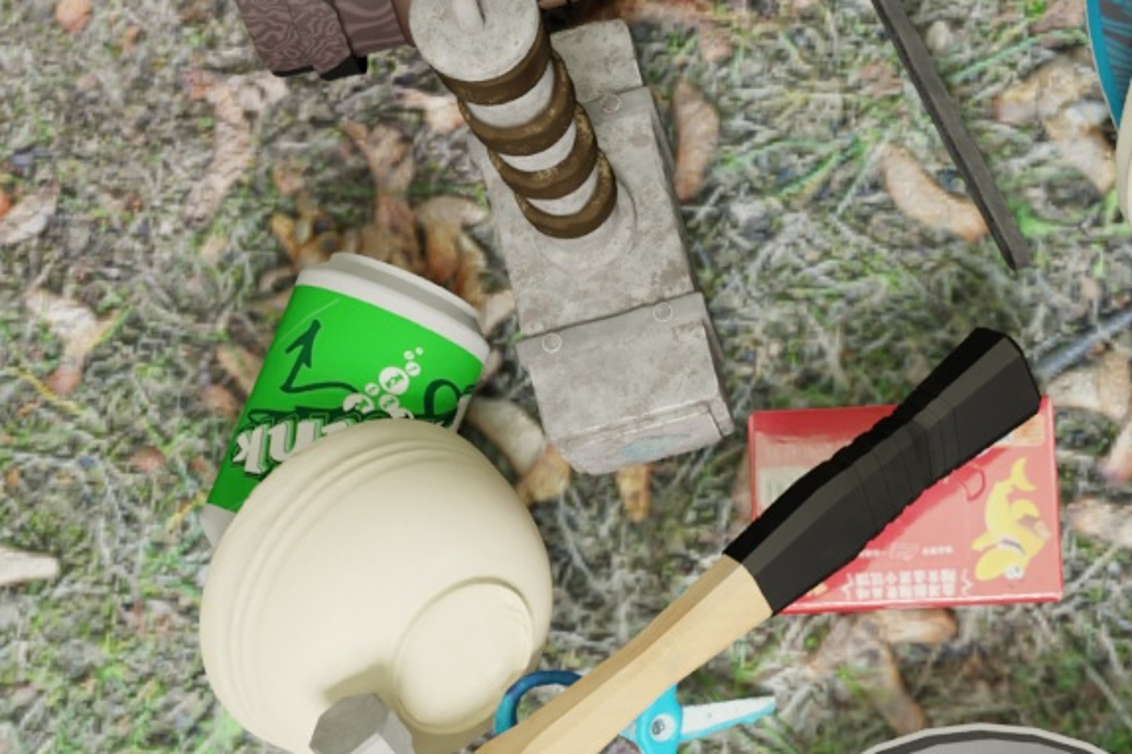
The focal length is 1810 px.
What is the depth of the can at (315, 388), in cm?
78.5
